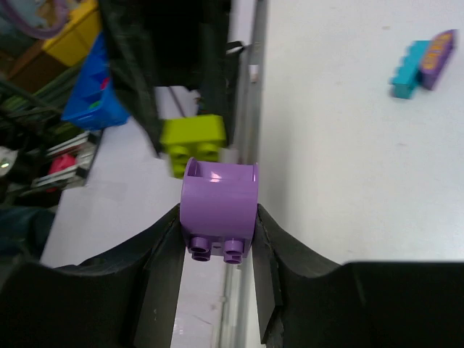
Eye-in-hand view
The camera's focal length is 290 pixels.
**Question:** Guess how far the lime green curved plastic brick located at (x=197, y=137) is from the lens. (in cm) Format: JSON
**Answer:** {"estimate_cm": 15}

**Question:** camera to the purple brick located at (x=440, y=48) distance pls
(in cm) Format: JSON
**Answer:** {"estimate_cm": 35}

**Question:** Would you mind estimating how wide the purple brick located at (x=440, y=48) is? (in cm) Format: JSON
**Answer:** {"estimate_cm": 3}

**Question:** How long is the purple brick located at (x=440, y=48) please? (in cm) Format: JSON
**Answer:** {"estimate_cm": 7}

